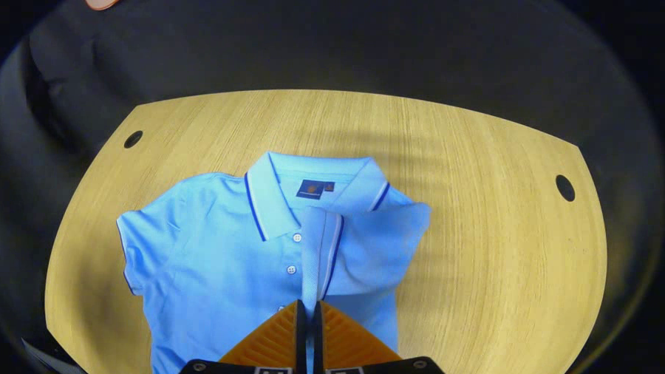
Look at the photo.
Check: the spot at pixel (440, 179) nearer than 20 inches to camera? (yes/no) yes
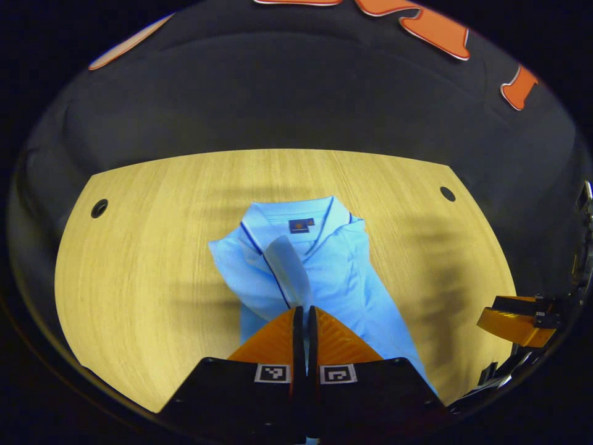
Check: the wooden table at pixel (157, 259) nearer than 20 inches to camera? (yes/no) yes
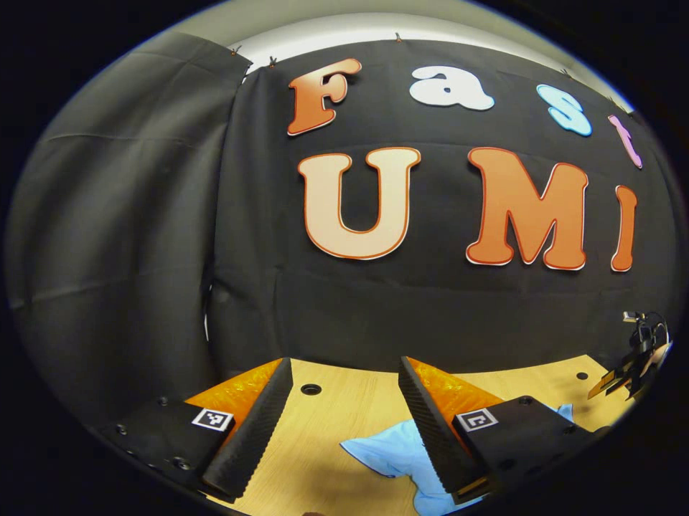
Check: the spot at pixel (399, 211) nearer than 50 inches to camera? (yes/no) yes
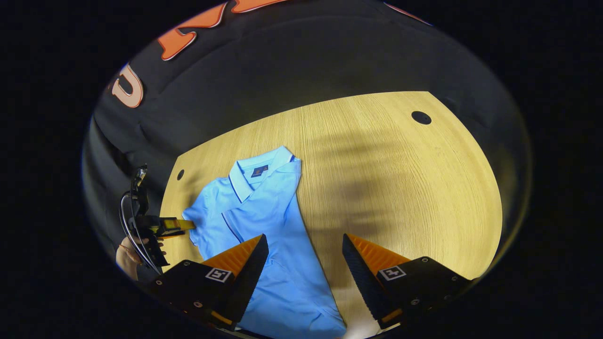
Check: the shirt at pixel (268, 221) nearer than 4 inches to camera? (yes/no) no
